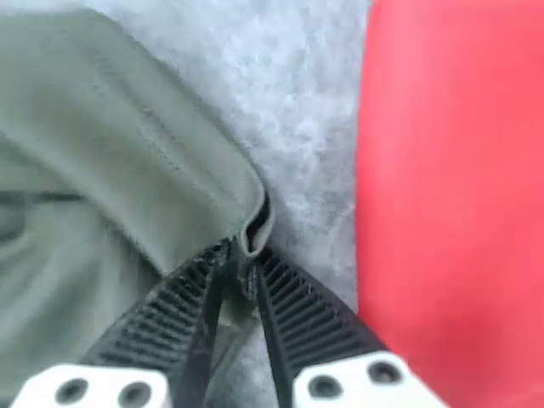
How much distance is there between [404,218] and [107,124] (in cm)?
9.6

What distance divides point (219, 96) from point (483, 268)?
96 millimetres

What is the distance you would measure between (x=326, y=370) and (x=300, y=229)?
0.063 m

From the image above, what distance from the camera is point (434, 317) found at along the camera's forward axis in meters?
0.113

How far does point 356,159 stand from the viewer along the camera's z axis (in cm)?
12.3

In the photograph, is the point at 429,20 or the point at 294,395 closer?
the point at 294,395

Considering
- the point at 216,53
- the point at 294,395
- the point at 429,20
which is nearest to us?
the point at 294,395

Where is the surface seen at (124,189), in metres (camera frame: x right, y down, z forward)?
(-0.046, -0.003, 0.125)

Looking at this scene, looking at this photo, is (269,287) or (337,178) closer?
(269,287)

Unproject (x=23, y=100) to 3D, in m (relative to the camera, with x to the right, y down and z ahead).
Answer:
(-0.074, -0.030, 0.118)

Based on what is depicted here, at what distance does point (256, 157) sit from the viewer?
13.2cm

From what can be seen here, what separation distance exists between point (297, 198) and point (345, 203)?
0.017 m

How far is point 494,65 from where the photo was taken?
10.6cm

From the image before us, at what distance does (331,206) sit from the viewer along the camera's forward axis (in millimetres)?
134

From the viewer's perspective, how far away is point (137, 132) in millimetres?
125

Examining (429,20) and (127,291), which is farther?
(127,291)

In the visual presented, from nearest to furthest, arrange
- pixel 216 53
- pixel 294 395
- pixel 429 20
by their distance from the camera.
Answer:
1. pixel 294 395
2. pixel 429 20
3. pixel 216 53

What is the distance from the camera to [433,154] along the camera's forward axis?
0.110 metres

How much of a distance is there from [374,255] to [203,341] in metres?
0.057

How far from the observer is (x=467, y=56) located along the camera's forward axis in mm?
107

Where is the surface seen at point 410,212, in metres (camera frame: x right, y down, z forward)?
(0.042, 0.004, 0.113)

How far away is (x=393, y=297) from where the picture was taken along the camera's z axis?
4.55 inches

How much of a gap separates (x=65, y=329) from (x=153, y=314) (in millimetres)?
62
